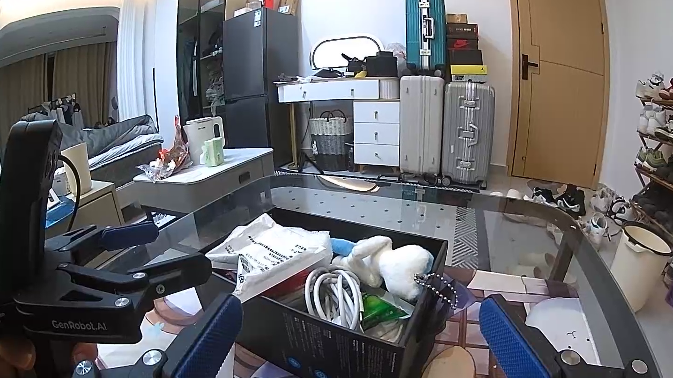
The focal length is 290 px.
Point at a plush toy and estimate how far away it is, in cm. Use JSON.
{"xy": [372, 259], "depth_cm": 21.1}
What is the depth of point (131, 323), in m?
0.09
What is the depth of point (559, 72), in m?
1.71
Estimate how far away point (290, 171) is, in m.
2.32
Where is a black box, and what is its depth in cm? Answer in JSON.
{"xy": [377, 373], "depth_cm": 14.2}
